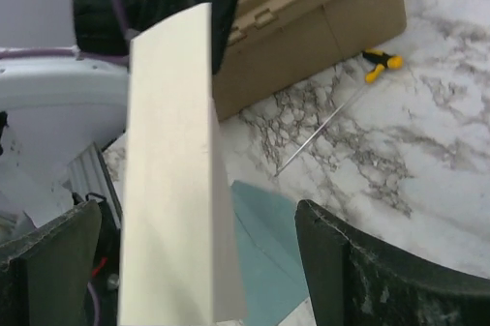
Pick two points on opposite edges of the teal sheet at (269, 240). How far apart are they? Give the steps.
True span ≈ 20.0 cm
Edges: (265, 190), (278, 325)
Span in the image = √((278 − 265)² + (325 − 190)²) = 136 px
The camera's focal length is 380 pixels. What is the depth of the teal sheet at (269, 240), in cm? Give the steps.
Distance = focal length × true span ÷ span in the image = 380 × 20.0 ÷ 136 = 55.9 cm
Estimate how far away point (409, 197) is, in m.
0.486
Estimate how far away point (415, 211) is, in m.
0.474
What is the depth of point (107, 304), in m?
0.669
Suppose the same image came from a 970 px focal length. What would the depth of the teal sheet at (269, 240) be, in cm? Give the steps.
Distance = focal length × true span ÷ span in the image = 970 × 20.0 ÷ 136 = 142.6 cm
